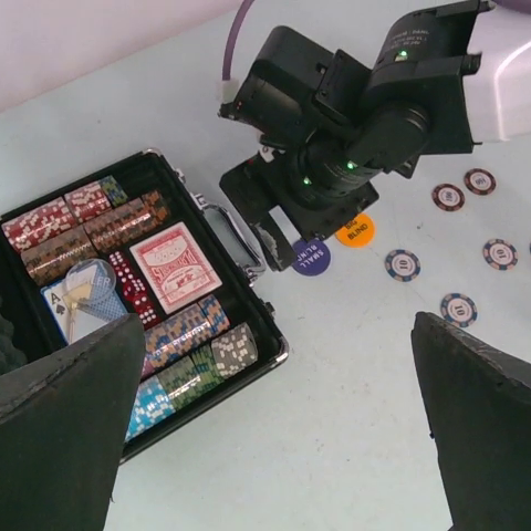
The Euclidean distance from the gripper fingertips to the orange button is 0.422 m.
